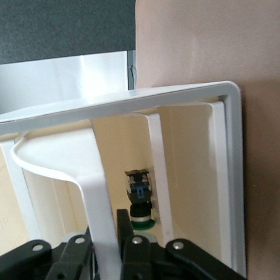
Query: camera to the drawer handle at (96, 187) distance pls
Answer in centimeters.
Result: The drawer handle at (96, 187) sits about 12.0 cm away.
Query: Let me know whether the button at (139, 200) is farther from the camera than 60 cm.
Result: No
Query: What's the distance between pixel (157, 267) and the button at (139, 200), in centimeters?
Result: Best guess: 21.1 cm.
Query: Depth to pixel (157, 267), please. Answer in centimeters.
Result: Close to 10.8 cm.
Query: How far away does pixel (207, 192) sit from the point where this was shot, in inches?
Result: Roughly 11.8 in from the viewpoint.
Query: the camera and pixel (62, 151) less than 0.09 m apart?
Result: No
